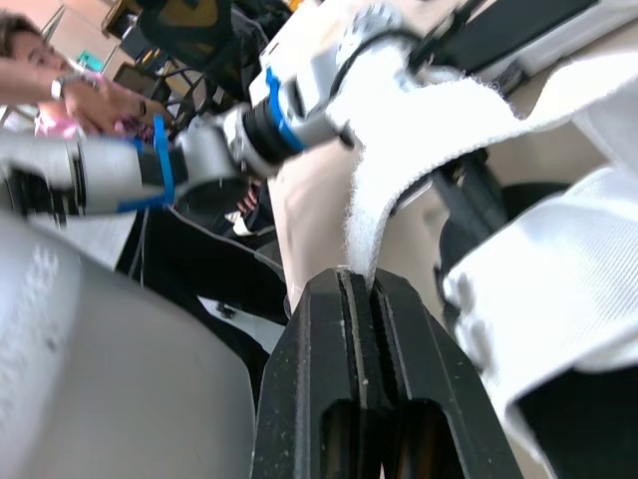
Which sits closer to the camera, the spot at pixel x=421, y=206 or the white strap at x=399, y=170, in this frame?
white strap at x=399, y=170
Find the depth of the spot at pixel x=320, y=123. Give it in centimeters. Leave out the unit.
29.5
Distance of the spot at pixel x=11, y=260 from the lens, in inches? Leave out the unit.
8.8
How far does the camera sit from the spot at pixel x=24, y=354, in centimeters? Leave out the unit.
20.1
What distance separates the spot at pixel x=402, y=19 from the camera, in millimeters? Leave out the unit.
254
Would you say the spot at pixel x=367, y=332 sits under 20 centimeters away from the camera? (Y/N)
Y.
